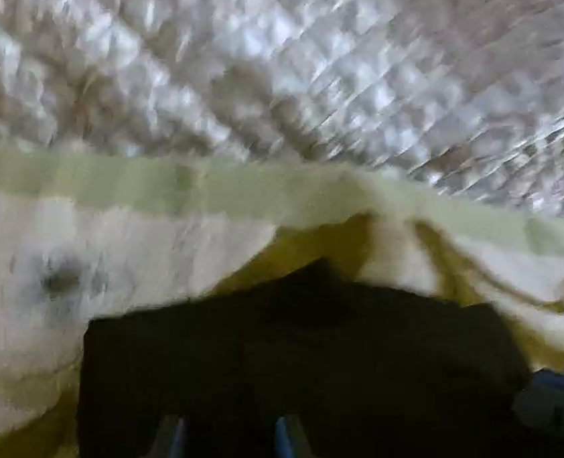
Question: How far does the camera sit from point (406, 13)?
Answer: The camera sees point (406, 13) at a depth of 0.315 meters.

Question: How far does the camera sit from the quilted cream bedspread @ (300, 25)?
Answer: The camera sees the quilted cream bedspread @ (300, 25) at a depth of 0.298 meters.

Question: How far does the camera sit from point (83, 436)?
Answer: The camera sees point (83, 436) at a depth of 0.111 meters.

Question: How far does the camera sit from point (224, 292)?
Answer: The camera sees point (224, 292) at a depth of 0.196 meters.

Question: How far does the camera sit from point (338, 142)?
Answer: The camera sees point (338, 142) at a depth of 0.340 meters.

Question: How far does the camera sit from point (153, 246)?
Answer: The camera sees point (153, 246) at a depth of 0.213 meters.

